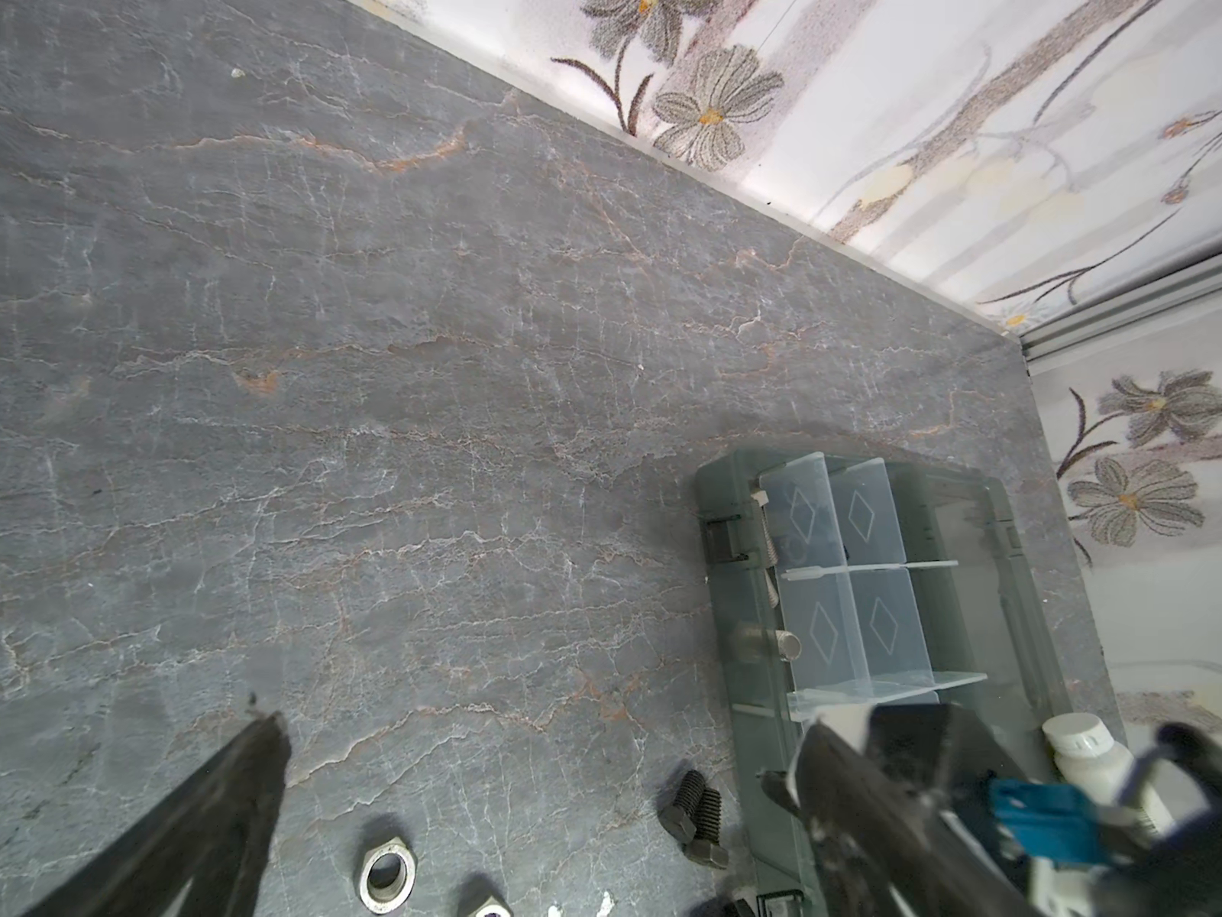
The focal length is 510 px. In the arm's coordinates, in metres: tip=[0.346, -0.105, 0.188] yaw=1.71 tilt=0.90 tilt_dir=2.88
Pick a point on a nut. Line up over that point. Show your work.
Nut: at (378, 886)
Spot straight below the gripper: (373, 684)
Error right in the image ≈ 0.010 m
Error up in the image ≈ -0.076 m
Image right, in the arm's axes = (cos(yaw), sin(yaw)) = (cos(1.71), sin(1.71)) = (-0.139, 0.990)
Image up, in the arm's axes = (-sin(yaw), cos(yaw)) = (-0.990, -0.139)
Move = error right * image right + error up * image up = 0.010 * (-0.139, 0.990) + (-0.076) * (-0.990, -0.139) = (0.074, 0.020) m
Goal = tip + move = (0.346, -0.105) + (0.074, 0.020) = (0.420, -0.085) m
Length of the move = sqrt(0.074^2 + 0.020^2) = 0.077 m
Already lined up (within 0.02 m)? 0.077 >= 0.02, so no
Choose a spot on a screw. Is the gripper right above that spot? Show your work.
Screw: at (673, 816)
Spot straight below the gripper: (373, 684)
Error right in the image ≈ 0.159 m
Error up in the image ≈ -0.066 m
Image right, in the arm's axes = (cos(yaw), sin(yaw)) = (cos(1.71), sin(1.71)) = (-0.139, 0.990)
Image up, in the arm's axes = (-sin(yaw), cos(yaw)) = (-0.990, -0.139)
Move = error right * image right + error up * image up = 0.159 * (-0.139, 0.990) + (-0.066) * (-0.990, -0.139) = (0.043, 0.167) m
Goal = tip + move = (0.346, -0.105) + (0.043, 0.167) = (0.389, 0.062) m
Length of the move = sqrt(0.043^2 + 0.167^2) = 0.172 m
Lined up (within 0.02 m)? 0.172 >= 0.02, so no
